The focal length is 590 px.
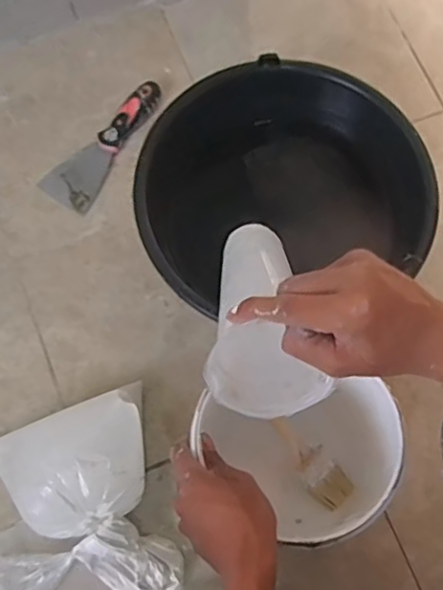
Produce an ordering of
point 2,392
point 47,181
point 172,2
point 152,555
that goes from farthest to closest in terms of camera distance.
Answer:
point 172,2 → point 47,181 → point 2,392 → point 152,555

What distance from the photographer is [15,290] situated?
72.9 cm

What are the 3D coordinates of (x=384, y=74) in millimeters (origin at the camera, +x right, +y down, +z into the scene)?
(221, -292, 828)

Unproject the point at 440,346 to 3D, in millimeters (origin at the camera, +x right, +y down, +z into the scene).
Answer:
(137, 33, 359)

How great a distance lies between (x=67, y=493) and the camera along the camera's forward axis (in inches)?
21.72

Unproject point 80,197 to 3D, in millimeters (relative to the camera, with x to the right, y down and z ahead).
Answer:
(-173, -116, 771)

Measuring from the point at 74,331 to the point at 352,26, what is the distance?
1.862 ft

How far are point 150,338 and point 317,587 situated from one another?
1.120ft

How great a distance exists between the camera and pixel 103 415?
24.04 inches

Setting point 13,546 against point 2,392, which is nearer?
point 13,546

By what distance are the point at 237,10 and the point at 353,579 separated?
76.0 cm

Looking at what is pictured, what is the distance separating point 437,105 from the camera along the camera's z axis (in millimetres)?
798

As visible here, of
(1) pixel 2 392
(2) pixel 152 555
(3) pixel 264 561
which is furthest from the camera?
(1) pixel 2 392

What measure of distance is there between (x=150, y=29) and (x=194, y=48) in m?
0.065

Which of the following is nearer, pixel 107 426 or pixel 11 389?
pixel 107 426

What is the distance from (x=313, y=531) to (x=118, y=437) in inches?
9.33

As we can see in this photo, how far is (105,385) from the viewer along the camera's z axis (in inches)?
26.89

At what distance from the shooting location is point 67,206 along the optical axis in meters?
0.767

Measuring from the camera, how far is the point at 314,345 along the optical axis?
14.51 inches

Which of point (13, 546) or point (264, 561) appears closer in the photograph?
point (264, 561)

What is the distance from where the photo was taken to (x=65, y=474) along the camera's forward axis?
55.6 centimetres

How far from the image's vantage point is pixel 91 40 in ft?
2.808

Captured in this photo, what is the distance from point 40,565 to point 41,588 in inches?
0.96
